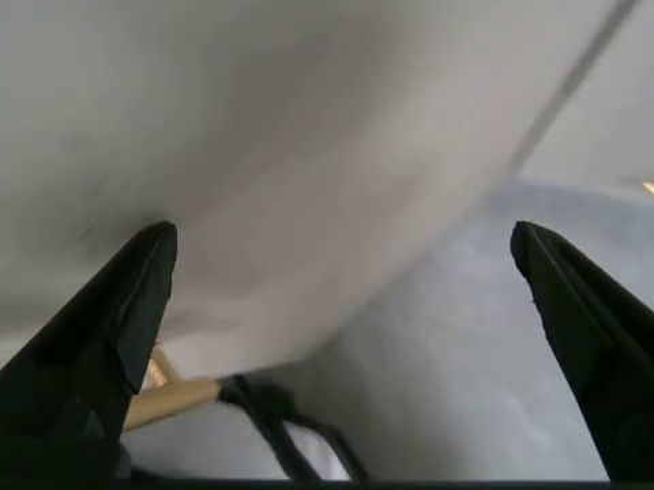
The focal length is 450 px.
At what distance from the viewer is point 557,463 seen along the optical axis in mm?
661

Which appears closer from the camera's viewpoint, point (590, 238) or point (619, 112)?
point (619, 112)

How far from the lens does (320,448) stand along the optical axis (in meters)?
0.486

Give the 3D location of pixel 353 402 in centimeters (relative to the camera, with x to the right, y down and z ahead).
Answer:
(4.2, 25.4, 72.3)

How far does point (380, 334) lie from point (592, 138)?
41.5cm

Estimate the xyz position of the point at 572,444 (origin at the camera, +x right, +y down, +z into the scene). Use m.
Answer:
(0.361, 0.294, 0.665)

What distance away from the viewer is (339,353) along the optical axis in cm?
74.4

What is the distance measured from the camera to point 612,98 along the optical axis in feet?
1.347

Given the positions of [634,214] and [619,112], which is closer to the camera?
[619,112]

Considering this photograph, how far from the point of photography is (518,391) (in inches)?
27.20

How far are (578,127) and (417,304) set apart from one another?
0.368m

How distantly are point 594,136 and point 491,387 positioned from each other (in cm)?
40.1

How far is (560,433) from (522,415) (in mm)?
57

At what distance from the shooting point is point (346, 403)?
2.379 feet

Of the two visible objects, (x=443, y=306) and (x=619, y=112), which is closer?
(x=619, y=112)

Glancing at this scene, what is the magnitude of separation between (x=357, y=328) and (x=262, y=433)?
296 mm

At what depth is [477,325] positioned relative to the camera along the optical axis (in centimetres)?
72.1

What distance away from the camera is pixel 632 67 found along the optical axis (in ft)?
1.196

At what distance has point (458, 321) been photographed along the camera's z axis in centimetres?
72.6

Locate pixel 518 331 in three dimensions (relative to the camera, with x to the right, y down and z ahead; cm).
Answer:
(30.0, 13.6, 70.9)

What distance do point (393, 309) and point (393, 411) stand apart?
0.161 metres
